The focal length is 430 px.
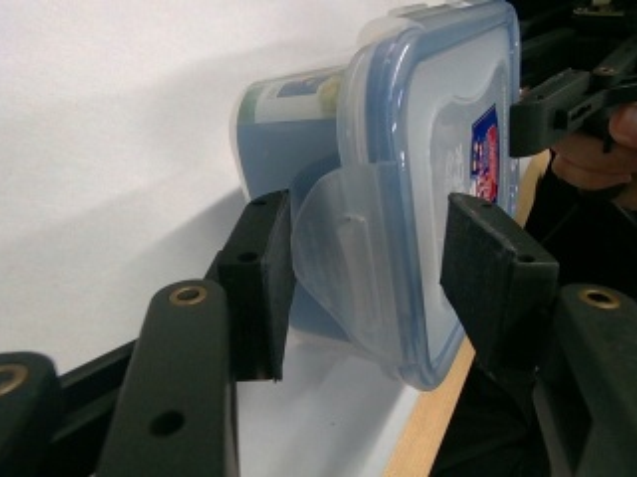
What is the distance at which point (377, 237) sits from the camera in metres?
0.101

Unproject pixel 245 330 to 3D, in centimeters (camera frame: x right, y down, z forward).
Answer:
(-1.3, 1.7, 8.1)

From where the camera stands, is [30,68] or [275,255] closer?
[275,255]

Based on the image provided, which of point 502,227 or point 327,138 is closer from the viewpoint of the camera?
point 502,227

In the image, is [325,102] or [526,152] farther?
[526,152]

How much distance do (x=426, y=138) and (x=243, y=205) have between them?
0.072 m

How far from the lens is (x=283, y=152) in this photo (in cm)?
11.7

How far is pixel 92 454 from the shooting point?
0.062 metres

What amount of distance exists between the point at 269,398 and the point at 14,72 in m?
0.119

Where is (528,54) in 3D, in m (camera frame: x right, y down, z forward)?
(0.099, -0.087, 0.197)

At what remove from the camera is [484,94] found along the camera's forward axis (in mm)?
143

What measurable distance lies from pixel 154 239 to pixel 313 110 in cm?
6.0

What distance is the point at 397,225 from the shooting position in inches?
3.84

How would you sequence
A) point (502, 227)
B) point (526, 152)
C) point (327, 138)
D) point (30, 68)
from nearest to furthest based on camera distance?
point (502, 227)
point (327, 138)
point (30, 68)
point (526, 152)

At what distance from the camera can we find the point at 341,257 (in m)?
0.112

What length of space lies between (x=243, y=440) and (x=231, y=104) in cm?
12.1

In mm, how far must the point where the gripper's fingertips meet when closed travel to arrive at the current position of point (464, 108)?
57

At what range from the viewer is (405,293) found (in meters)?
0.103

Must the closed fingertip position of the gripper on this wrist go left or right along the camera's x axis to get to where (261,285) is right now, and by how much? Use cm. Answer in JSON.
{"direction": "left", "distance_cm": 2.6}

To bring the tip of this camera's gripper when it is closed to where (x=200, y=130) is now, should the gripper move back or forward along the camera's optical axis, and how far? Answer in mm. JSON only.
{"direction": "forward", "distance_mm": 44}

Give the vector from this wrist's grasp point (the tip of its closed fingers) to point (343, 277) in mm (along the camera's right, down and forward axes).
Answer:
(-9, 4, 3)

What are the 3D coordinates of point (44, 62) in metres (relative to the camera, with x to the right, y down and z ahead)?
(-0.082, -0.053, 0.132)

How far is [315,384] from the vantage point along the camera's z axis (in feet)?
0.458

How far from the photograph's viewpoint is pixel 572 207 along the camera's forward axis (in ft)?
1.187

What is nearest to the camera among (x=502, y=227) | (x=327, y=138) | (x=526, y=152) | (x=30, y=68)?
(x=502, y=227)

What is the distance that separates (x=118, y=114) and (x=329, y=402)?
11.4 cm
